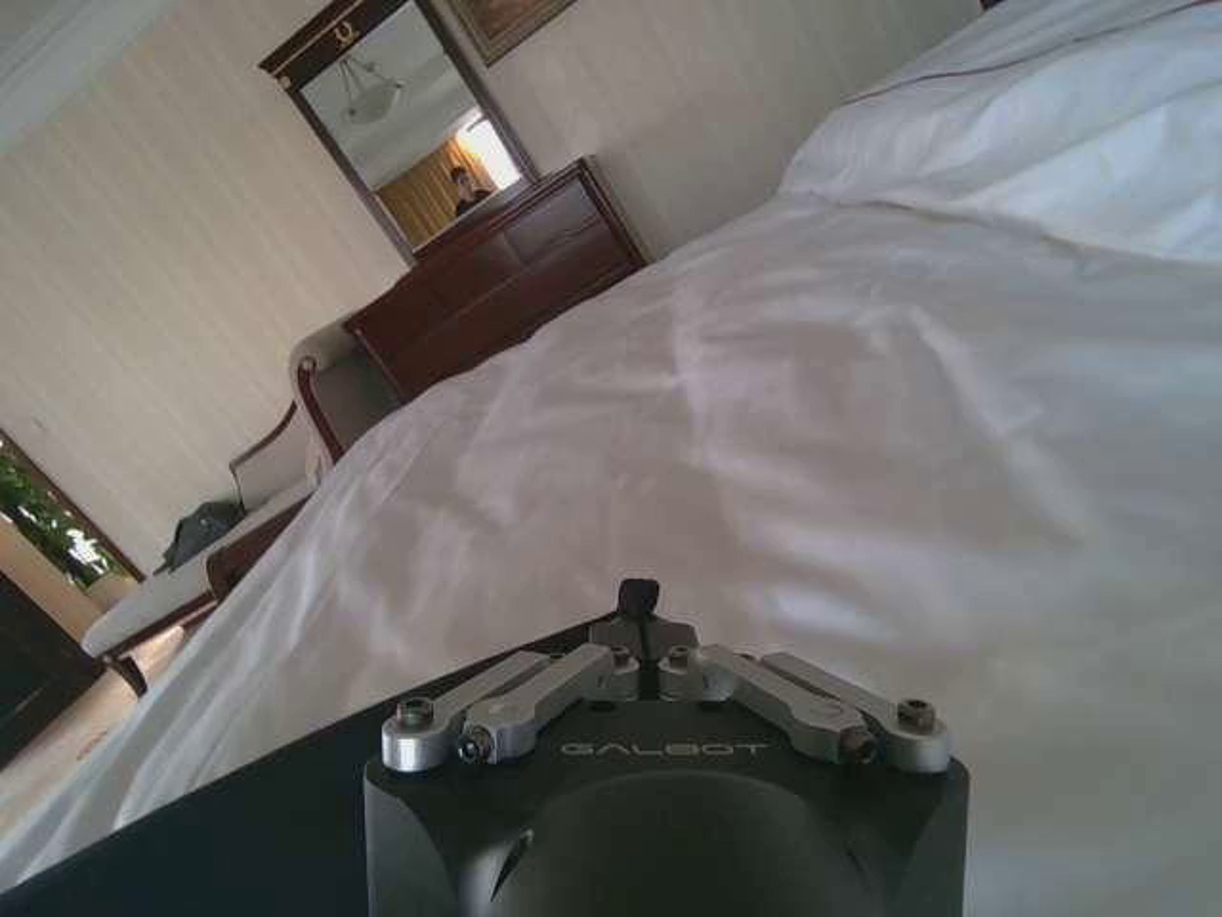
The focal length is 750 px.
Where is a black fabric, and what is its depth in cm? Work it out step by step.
Location: (197, 530)
Endpoints: (163, 555), (236, 502)
Size in pixels = √((236 - 163)² + (555 - 502)²) = 90 px
True size ≈ 41.9 cm
Depth = focal length · true size / size in pixels = 750 · 41.9 / 90 = 349.2 cm
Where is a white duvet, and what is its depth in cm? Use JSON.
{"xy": [898, 425], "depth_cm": 39.6}
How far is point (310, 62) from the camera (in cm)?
300.6
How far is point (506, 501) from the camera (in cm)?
64.6
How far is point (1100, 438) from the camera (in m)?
0.304
